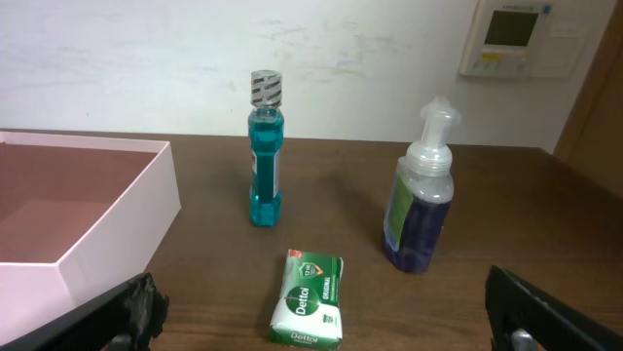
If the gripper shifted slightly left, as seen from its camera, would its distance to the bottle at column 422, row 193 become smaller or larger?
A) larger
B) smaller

A

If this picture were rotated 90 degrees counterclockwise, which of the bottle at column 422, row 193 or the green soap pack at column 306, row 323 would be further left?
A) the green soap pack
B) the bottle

B

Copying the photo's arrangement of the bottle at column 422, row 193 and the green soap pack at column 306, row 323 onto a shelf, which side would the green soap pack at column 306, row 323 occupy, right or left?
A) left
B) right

A

